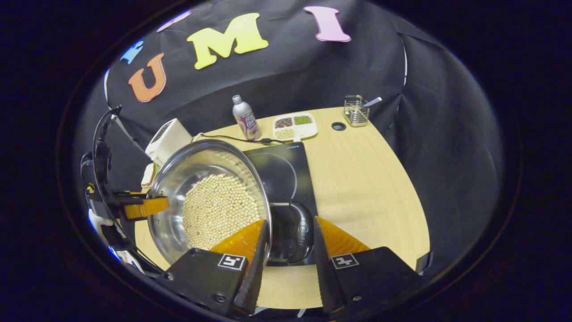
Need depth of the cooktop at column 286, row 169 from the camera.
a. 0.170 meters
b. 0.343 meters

b

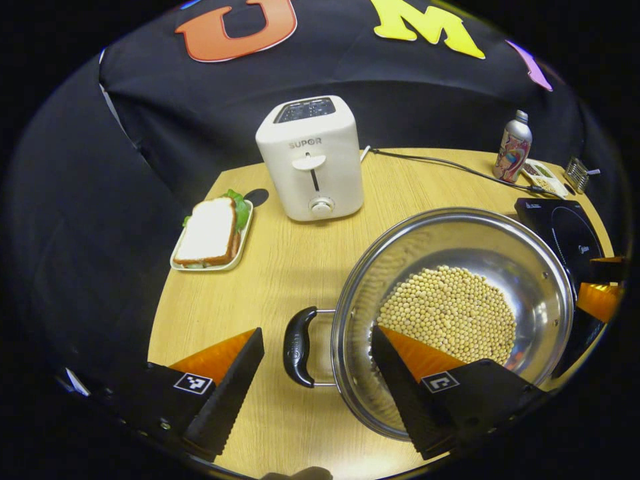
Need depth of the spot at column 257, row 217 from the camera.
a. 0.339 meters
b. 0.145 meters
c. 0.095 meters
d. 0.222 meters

a

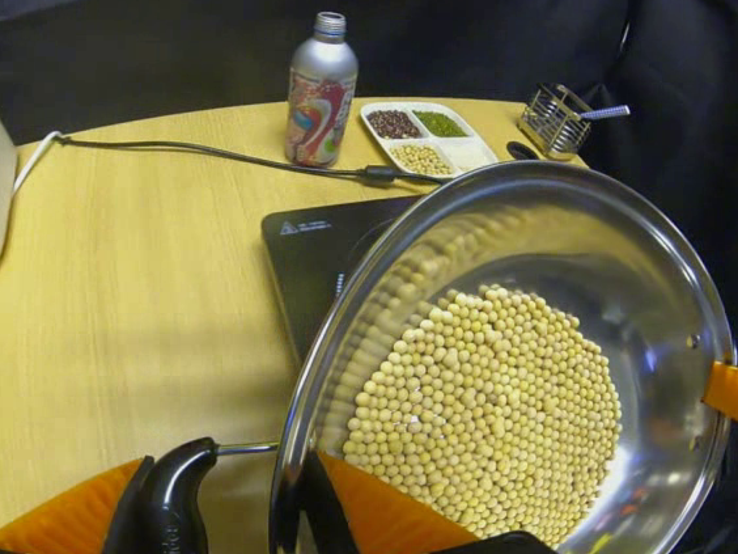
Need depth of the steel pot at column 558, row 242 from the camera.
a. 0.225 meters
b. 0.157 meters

a

